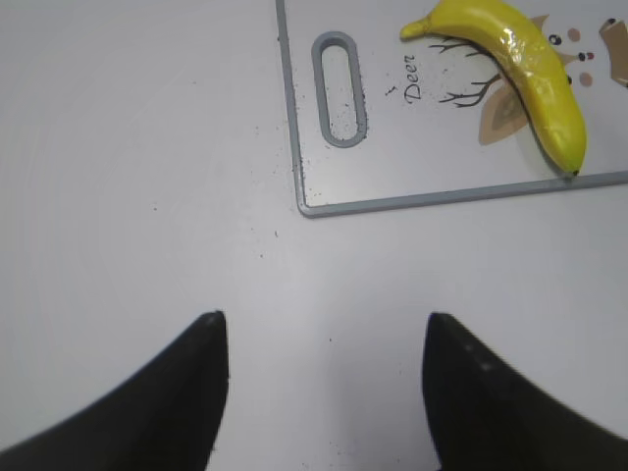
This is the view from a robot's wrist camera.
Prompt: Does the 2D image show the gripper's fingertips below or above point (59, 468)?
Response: above

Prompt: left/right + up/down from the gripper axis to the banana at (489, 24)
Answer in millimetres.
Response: 135 mm to the right; 85 mm up

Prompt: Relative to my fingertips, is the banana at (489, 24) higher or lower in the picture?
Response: higher

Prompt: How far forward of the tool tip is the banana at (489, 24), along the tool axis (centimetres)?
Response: 32.4 cm

